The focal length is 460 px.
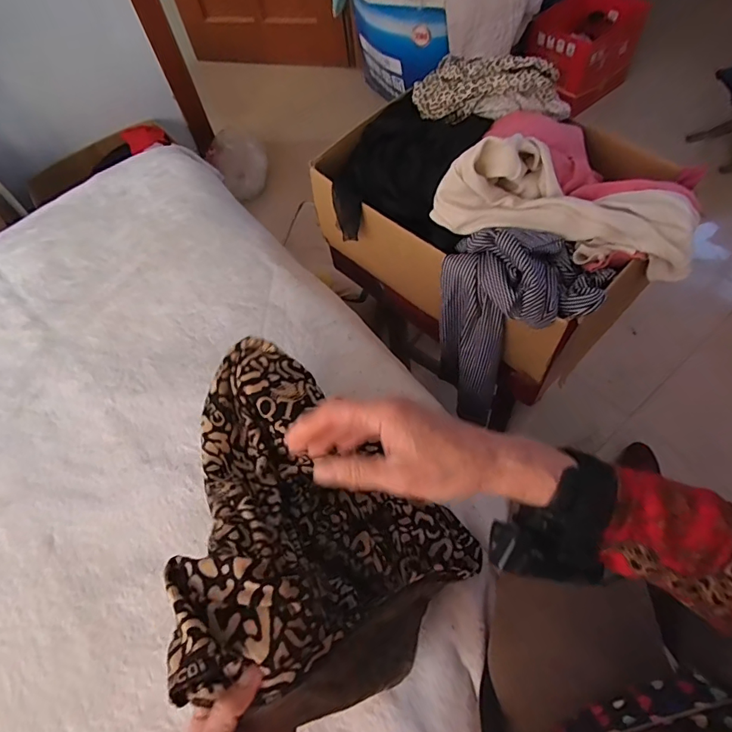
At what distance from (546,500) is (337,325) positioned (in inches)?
17.34

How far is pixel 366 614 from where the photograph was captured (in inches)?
15.25

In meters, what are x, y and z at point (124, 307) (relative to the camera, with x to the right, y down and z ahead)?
(-0.369, -0.089, 0.707)

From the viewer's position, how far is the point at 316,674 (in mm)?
328

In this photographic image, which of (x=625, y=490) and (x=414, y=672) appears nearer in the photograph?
(x=625, y=490)

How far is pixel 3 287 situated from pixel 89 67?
101.1 cm

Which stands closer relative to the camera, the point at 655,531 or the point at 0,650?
the point at 655,531

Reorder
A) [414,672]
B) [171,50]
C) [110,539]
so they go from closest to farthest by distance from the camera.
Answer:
[414,672] < [110,539] < [171,50]

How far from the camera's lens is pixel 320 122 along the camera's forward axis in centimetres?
183.3

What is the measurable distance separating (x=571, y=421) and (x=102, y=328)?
3.588ft

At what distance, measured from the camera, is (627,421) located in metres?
1.19

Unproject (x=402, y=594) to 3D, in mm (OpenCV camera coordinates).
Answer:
(35, 216, 438)

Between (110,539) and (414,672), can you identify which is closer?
(414,672)

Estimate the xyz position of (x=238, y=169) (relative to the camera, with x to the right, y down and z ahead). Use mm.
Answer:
(-446, -689, 1621)

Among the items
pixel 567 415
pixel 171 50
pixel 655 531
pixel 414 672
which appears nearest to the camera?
pixel 655 531

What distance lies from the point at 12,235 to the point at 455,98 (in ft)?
2.52

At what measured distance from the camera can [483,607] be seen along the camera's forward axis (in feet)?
1.60

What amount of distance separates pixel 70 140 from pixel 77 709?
154.9 centimetres

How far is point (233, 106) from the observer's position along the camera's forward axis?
1928 millimetres

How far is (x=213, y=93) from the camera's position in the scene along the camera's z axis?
6.437 ft

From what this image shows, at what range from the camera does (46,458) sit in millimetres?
598

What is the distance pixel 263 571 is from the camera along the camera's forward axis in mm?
332

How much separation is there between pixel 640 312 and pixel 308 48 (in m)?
1.73
